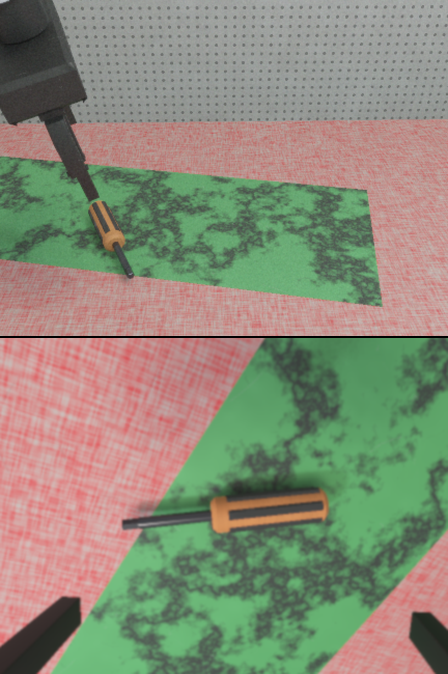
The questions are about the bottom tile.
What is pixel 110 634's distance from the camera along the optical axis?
273 mm

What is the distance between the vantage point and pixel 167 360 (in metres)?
0.19

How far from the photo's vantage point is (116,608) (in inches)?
10.34

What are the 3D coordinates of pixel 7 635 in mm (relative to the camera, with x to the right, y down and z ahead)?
(-152, 91, 264)

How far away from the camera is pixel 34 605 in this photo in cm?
25.4

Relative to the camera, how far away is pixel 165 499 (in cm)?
22.7

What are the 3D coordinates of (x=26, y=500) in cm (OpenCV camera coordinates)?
(-12.0, -0.4, 22.0)

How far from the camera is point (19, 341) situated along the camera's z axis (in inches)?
7.10

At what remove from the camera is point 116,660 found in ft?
0.94

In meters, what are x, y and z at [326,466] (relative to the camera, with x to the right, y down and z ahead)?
(0.071, -0.027, 0.227)

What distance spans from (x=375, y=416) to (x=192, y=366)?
0.12 m

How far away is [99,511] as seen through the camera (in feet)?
0.74

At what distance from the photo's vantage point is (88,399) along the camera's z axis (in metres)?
0.20
